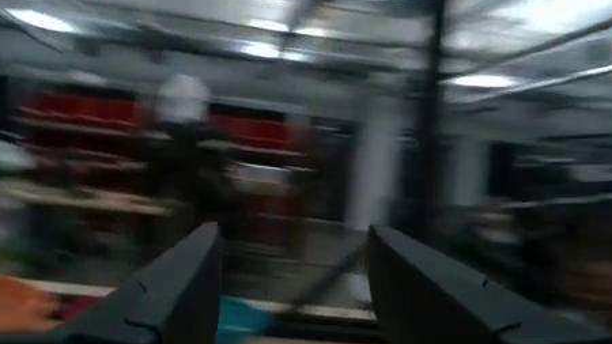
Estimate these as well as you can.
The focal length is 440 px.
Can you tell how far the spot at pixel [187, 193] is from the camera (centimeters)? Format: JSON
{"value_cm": 63.8}
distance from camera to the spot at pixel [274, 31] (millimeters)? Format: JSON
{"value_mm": 4484}
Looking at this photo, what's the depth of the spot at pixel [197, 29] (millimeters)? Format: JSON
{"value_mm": 4420}
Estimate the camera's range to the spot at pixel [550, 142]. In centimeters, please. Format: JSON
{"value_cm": 497.3}
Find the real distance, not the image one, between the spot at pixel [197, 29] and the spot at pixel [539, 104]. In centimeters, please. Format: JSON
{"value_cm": 375.5}
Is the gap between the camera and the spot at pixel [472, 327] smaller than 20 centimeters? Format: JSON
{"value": true}
